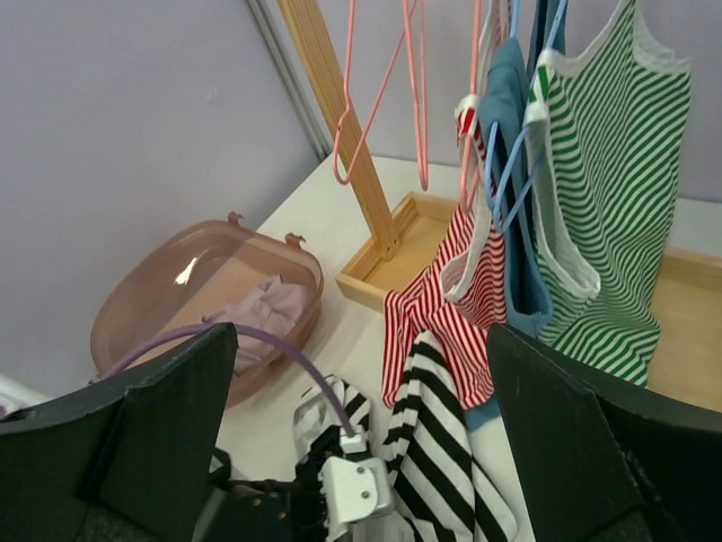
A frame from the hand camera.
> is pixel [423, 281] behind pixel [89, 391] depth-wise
yep
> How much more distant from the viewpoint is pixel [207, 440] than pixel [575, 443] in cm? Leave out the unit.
3.5
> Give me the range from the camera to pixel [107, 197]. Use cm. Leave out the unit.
78.9
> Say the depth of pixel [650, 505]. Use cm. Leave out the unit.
6.6
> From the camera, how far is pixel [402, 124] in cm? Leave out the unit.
94.1
